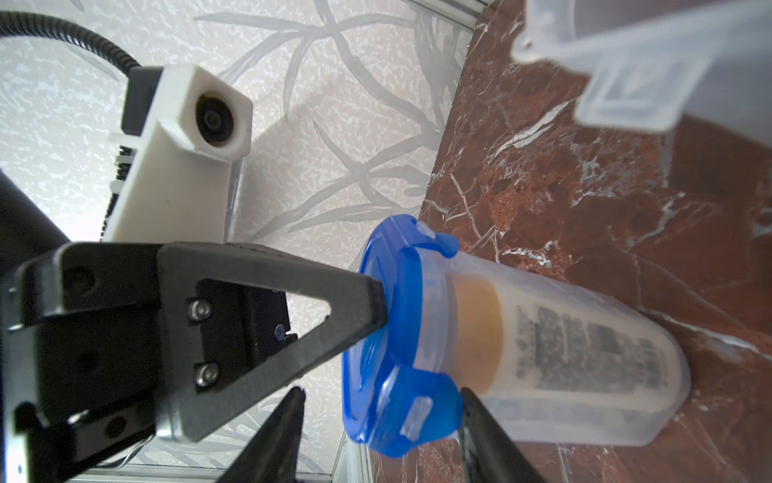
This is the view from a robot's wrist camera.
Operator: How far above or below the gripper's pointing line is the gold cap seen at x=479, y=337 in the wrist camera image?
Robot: Up by 1.9 cm.
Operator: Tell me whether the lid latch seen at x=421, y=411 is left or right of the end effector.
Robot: Right.
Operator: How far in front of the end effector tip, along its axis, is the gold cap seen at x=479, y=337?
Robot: 0.8 cm.
